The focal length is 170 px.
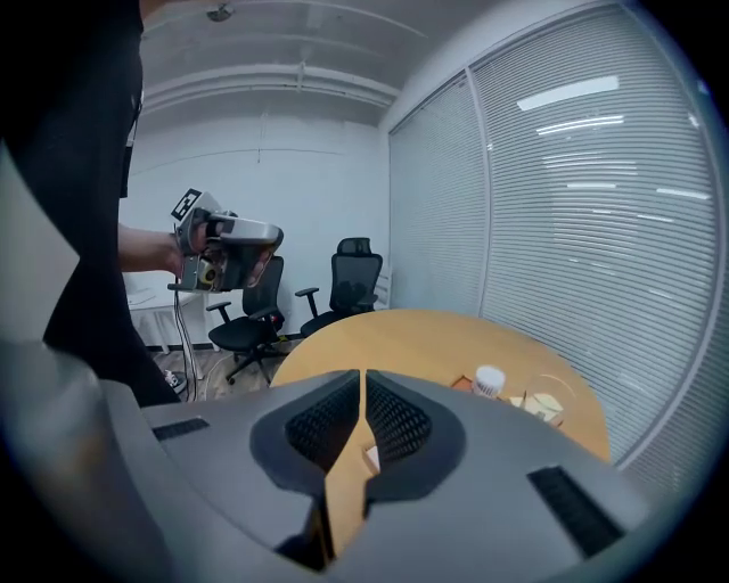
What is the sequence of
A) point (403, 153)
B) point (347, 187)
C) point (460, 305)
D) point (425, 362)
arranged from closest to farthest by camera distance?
1. point (425, 362)
2. point (460, 305)
3. point (403, 153)
4. point (347, 187)

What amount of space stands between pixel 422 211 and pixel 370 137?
50.87 inches

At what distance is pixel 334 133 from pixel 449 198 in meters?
1.541

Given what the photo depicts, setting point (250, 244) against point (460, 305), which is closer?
point (250, 244)

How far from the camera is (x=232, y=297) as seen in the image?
156.8 centimetres

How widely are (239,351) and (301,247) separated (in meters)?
1.139

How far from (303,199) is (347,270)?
89.2 cm

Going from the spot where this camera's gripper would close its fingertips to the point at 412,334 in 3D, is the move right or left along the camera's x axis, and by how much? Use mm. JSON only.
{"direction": "right", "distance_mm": 200}

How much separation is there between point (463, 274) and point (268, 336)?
1530 mm

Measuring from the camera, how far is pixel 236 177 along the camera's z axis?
132.6 centimetres

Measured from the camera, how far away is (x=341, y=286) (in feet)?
5.284

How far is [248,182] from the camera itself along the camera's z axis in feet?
4.553

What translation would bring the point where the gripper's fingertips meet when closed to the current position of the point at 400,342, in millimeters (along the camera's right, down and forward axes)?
(137, 153, 505)

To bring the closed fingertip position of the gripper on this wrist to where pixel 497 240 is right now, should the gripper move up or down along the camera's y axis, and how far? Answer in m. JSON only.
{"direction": "up", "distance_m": 0.297}

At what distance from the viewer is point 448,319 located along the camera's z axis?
31.77 inches

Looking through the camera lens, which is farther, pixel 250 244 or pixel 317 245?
pixel 317 245

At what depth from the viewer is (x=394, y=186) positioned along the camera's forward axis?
160.2cm

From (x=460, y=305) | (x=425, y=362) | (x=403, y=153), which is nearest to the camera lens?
(x=425, y=362)

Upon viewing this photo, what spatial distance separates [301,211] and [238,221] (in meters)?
1.692

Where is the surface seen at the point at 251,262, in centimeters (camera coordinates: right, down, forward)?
(-16.0, -3.4, 21.4)

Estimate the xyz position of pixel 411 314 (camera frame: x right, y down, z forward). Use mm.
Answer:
(243, 148, 873)

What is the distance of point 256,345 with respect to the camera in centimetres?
113.9

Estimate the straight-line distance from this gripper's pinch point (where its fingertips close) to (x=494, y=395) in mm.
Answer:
296

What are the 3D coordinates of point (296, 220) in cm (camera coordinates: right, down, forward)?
(-71.0, -68.8, 164.2)

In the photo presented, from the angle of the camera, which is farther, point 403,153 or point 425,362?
point 403,153

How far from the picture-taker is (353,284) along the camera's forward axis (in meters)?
1.558

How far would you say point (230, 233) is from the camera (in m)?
0.177
